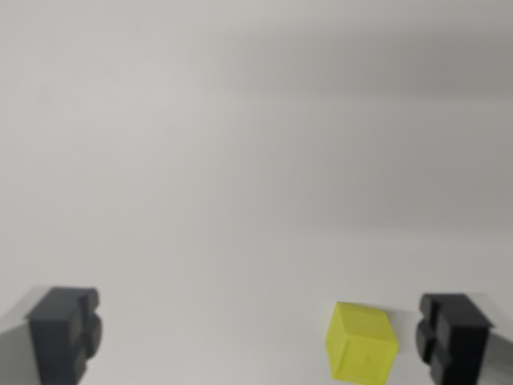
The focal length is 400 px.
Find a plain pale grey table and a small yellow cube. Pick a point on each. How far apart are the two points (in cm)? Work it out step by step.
Plain pale grey table: at (240, 160), depth ≈ 39.5 cm
Small yellow cube: at (360, 344), depth ≈ 39.2 cm
Difference across the image ≈ 21.1 cm
Depth difference = 39.5 − 39.2 = 0.3 cm
Straight-line distance = √(difference across the image² + depth difference²) = √(21.1² + 0.3²) = 21.1 cm
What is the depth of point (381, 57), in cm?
36.2
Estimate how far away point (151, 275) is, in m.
0.439
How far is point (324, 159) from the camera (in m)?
0.391
